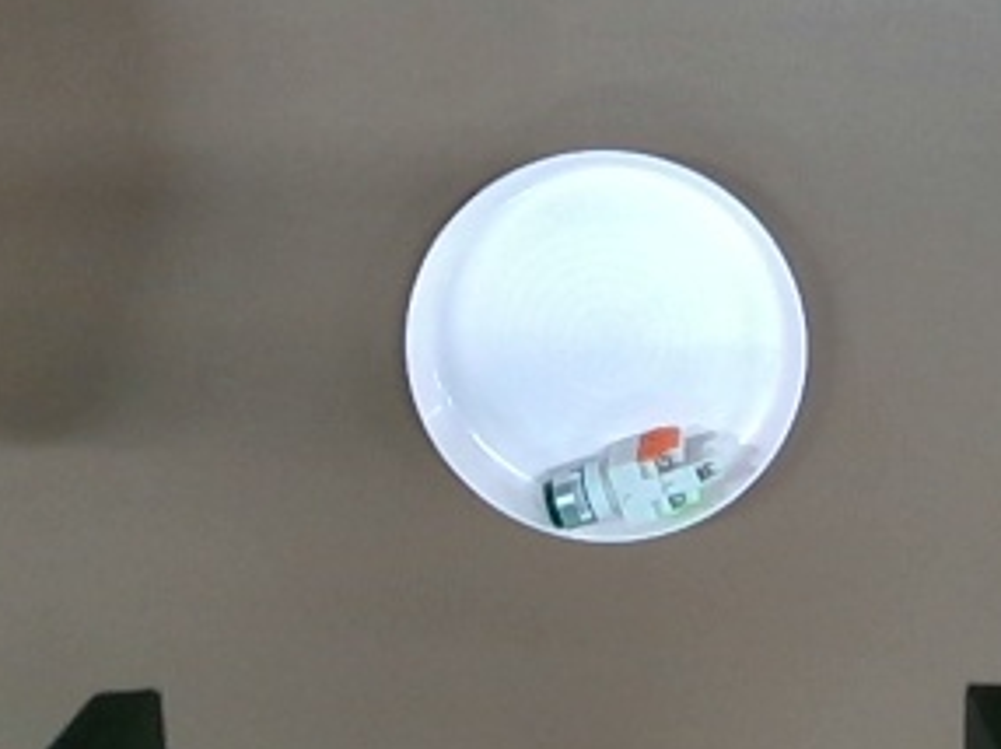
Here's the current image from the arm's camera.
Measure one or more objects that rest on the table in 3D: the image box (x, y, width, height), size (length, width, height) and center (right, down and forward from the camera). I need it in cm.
white round plate: [406, 150, 402, 392], [17.9, 17.8, 1.6], [4.9, -1.3, 63.4] cm

